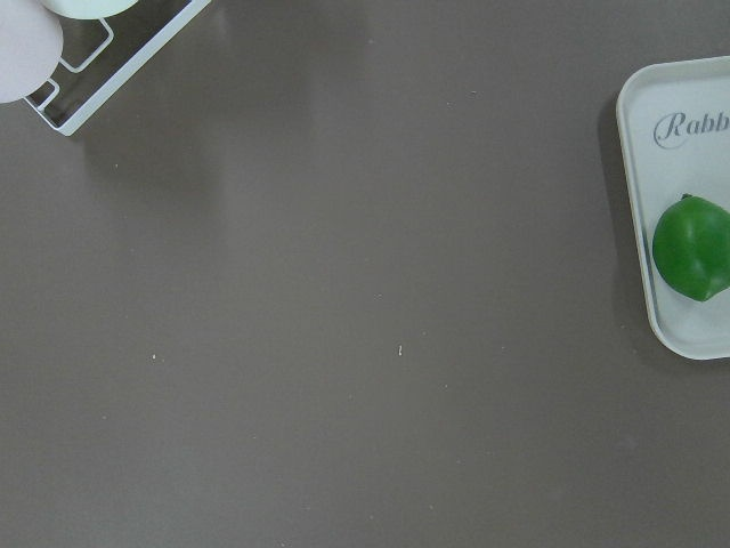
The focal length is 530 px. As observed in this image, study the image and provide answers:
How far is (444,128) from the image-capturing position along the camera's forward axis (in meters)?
0.414

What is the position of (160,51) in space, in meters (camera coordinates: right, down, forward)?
(-0.165, -0.181, 0.426)

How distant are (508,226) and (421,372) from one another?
0.129 metres

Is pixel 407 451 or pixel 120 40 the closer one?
pixel 407 451

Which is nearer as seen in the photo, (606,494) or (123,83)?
(606,494)

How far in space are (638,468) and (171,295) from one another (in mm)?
373

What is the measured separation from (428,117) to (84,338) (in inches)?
12.48

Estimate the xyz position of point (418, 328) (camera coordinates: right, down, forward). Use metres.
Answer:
(0.040, 0.039, 0.402)

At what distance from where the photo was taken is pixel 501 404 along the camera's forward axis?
39.6 cm

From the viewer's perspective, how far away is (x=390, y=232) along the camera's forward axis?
1.341ft

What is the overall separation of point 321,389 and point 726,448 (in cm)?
30.1

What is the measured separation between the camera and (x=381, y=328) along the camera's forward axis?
403 millimetres

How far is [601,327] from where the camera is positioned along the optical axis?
1.304 feet

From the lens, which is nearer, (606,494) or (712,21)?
(606,494)

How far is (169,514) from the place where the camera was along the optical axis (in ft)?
1.304

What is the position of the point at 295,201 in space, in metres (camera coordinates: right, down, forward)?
(-0.054, -0.059, 0.413)

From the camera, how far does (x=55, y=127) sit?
1.376 feet

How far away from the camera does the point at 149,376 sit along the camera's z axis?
1.332 ft

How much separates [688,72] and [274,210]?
336 millimetres

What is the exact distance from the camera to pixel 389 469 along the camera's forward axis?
39.5 centimetres
